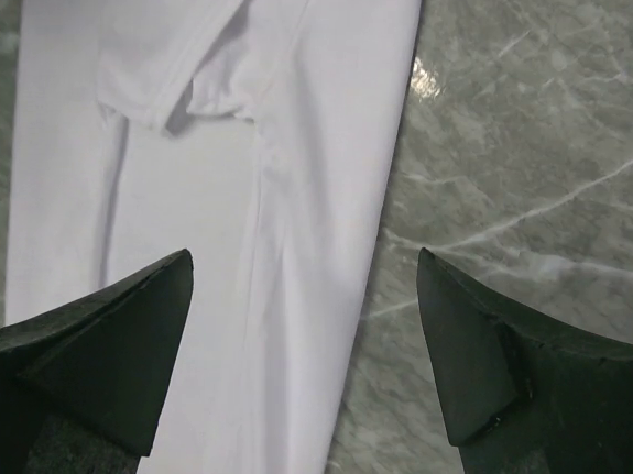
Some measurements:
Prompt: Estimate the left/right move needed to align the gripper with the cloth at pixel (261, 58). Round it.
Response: left by 3 centimetres

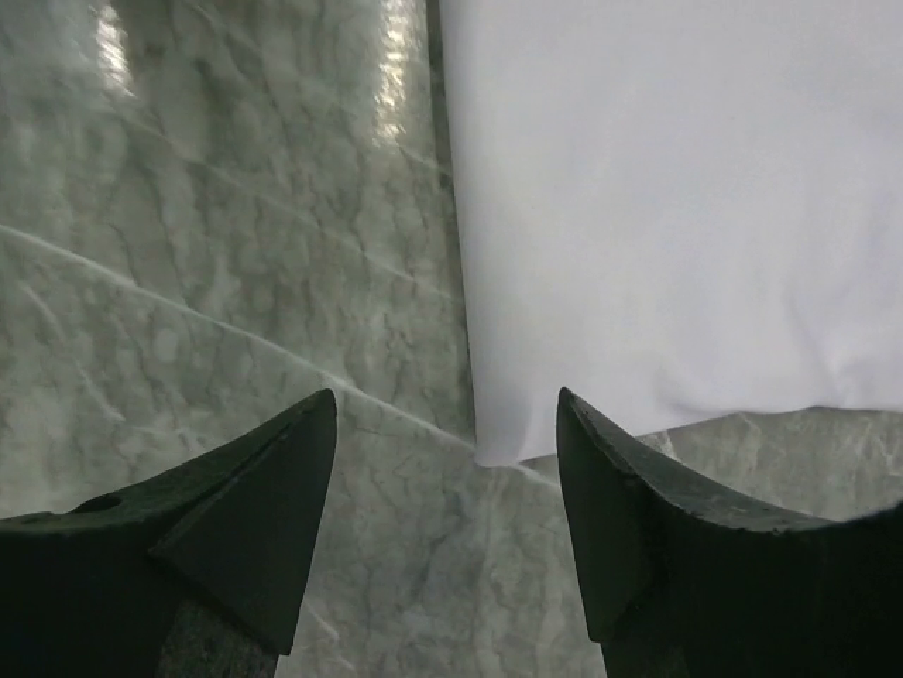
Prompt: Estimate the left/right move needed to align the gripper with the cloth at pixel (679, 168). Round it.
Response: right by 8 centimetres

